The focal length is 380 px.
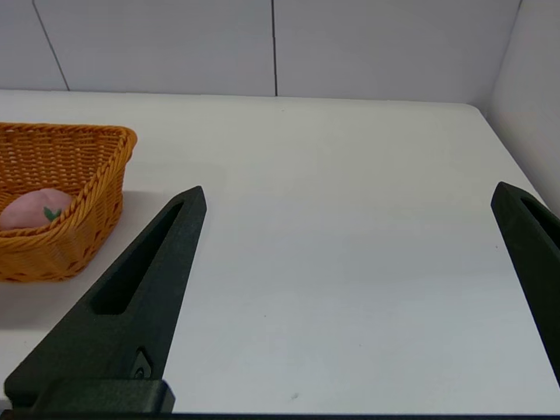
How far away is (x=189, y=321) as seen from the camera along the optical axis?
31.7 cm

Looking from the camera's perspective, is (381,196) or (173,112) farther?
(173,112)

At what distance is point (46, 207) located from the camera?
385mm

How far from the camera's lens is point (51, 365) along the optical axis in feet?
0.225

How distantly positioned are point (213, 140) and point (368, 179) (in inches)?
9.51

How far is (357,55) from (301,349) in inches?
20.65

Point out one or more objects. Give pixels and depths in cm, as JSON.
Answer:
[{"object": "basket", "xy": [84, 193], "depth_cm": 33.4}, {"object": "peach", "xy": [32, 208], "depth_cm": 38.0}]

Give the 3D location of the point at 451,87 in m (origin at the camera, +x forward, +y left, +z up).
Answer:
(0.653, -0.309, 0.221)

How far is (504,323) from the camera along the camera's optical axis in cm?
29.5

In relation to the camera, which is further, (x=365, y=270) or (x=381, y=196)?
(x=381, y=196)

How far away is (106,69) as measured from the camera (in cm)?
70.9

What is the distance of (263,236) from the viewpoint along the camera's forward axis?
395 mm

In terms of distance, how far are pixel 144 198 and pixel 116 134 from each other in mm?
80

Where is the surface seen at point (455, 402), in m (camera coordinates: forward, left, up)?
(0.248, -0.121, -0.133)

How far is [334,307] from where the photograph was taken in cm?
31.9

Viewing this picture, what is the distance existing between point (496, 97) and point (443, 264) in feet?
1.450

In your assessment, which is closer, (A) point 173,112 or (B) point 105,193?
(B) point 105,193

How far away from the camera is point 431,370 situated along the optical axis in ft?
0.880
